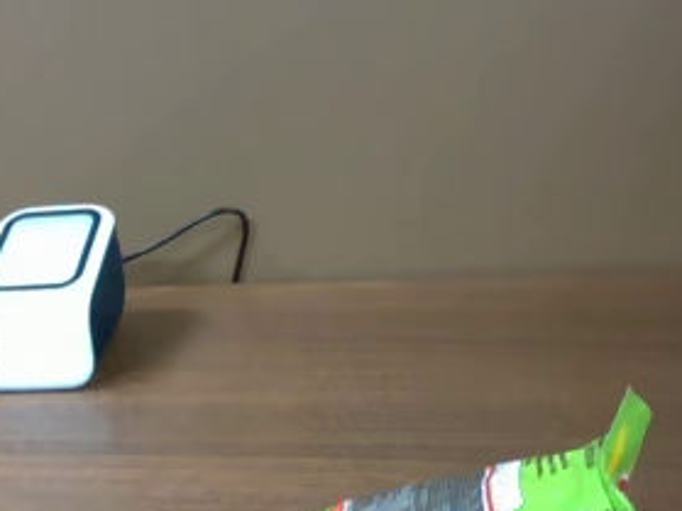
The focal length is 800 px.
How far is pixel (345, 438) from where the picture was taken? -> 43.7 cm
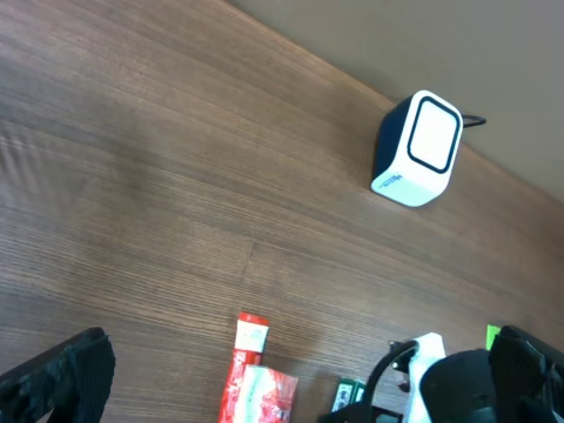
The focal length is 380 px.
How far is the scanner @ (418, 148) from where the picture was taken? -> 45.3 cm
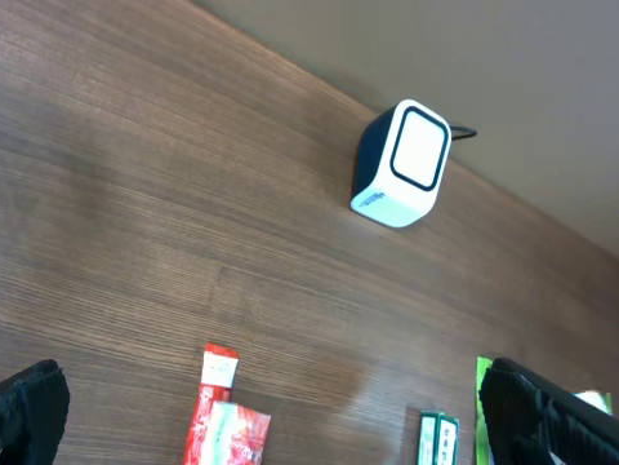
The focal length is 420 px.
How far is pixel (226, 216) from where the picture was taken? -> 40.6 cm
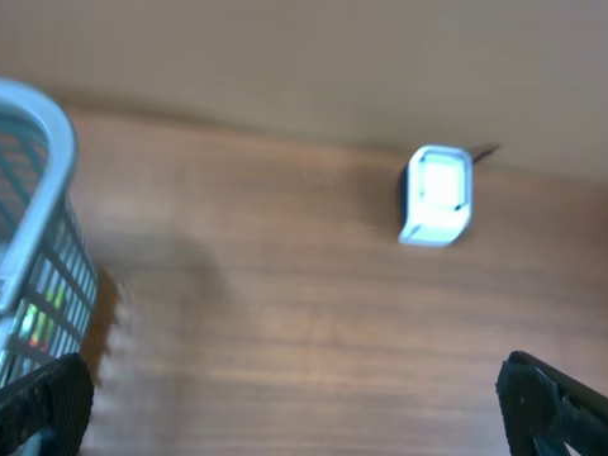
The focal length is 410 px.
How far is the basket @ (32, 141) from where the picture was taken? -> 33.9 cm
